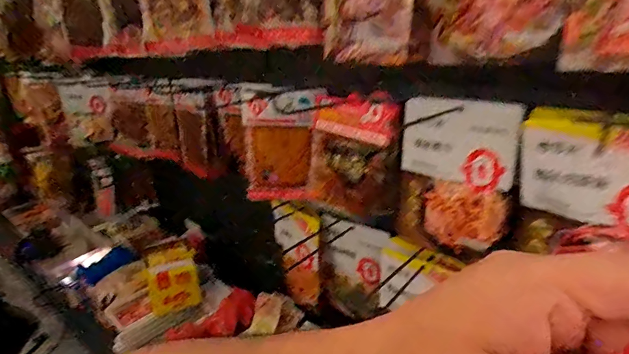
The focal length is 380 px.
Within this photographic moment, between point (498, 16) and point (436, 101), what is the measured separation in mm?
147

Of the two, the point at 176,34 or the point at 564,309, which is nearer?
the point at 564,309

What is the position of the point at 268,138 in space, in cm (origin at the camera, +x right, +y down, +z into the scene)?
(-9.9, -8.4, 81.9)

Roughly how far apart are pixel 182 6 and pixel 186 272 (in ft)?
2.14

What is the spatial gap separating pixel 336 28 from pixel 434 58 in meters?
0.16

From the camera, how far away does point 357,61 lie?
57.5cm

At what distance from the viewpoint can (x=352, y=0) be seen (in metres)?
0.57

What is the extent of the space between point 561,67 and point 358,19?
0.906 feet

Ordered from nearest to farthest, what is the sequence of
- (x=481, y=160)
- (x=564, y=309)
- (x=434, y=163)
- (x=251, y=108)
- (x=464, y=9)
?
(x=564, y=309) < (x=464, y=9) < (x=481, y=160) < (x=434, y=163) < (x=251, y=108)

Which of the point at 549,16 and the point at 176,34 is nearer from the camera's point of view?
the point at 549,16

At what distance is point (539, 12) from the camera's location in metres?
0.45

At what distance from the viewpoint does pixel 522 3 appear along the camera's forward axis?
0.46 m

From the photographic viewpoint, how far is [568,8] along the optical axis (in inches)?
16.67

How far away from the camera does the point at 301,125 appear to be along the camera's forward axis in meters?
0.78

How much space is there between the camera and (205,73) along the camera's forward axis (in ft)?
2.77

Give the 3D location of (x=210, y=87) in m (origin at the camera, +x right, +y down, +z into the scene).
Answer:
(-0.239, -0.207, 0.872)

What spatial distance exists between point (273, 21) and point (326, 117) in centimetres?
19.6

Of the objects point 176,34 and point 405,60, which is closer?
point 405,60

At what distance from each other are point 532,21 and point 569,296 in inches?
17.62

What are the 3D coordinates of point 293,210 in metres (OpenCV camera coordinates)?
(-0.047, 0.074, 0.841)

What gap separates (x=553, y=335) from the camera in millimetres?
118

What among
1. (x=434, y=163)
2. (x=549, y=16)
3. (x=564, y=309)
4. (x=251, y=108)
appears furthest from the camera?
(x=251, y=108)

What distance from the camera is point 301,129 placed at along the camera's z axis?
0.79 m
